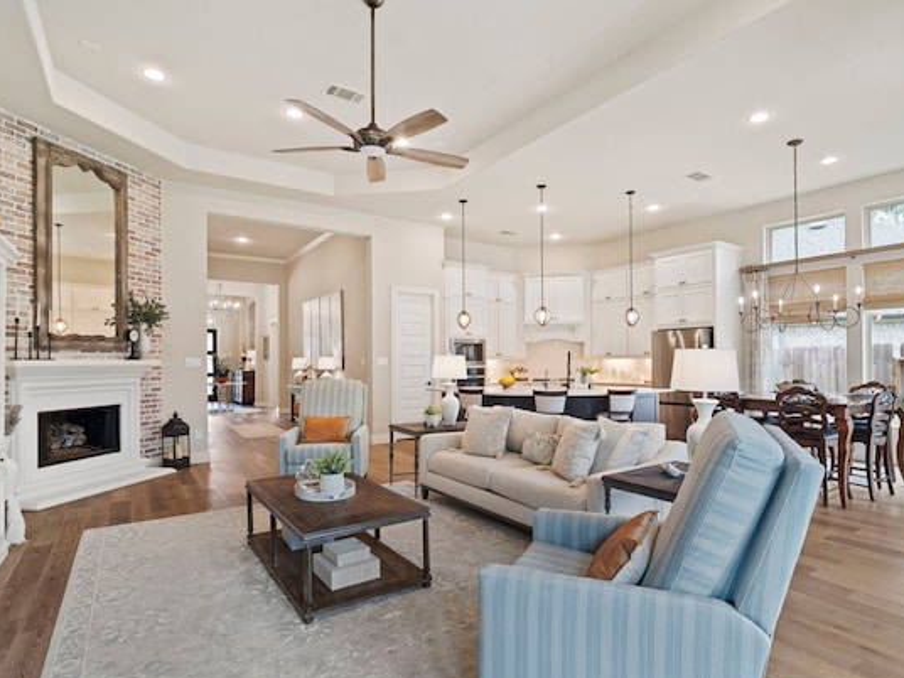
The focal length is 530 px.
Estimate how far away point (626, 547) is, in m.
1.736
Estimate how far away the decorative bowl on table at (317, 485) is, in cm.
304.1
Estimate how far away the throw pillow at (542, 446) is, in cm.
397.2
